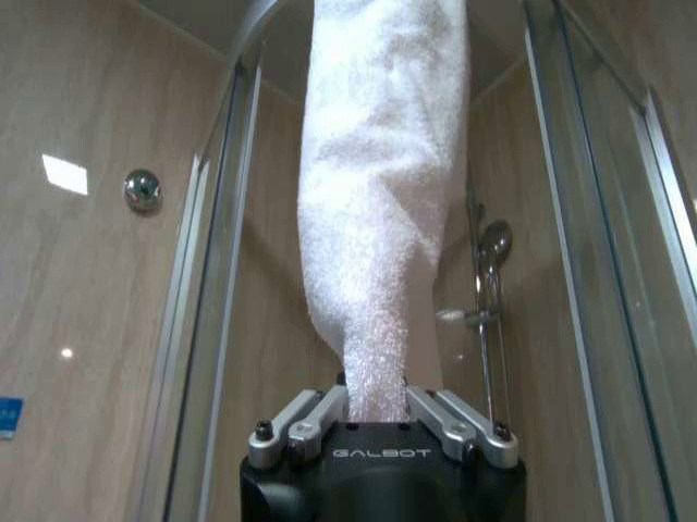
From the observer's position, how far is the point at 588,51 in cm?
72.5

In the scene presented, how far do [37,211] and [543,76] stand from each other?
44.62 inches

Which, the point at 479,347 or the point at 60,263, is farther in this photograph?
the point at 479,347

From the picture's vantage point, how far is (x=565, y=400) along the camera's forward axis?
0.869 metres

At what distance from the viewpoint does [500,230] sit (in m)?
1.089

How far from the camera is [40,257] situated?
823mm

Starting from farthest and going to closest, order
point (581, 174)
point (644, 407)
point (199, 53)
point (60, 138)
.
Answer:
1. point (199, 53)
2. point (60, 138)
3. point (581, 174)
4. point (644, 407)

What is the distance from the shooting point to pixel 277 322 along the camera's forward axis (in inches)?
44.30

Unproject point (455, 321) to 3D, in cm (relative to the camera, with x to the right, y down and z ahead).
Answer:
(34.1, 14.1, 119.3)

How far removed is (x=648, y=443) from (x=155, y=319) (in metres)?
1.011

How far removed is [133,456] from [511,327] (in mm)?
1012

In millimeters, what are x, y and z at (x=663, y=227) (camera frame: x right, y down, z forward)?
(677, -61, 775)

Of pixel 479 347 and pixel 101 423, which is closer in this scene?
pixel 101 423

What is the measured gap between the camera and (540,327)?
954 millimetres

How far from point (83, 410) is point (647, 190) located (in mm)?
1337

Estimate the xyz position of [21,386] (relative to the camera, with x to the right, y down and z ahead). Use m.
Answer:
(-0.712, 0.195, 0.750)

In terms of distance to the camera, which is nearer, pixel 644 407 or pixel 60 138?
pixel 644 407

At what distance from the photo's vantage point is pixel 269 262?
1.162 meters

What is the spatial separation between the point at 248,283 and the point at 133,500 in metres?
0.505

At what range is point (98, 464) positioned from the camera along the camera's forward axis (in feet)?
2.571

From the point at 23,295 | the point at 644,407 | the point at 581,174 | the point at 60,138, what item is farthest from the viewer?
the point at 60,138

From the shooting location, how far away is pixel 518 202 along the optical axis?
3.476 ft

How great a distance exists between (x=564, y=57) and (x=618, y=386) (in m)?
0.441
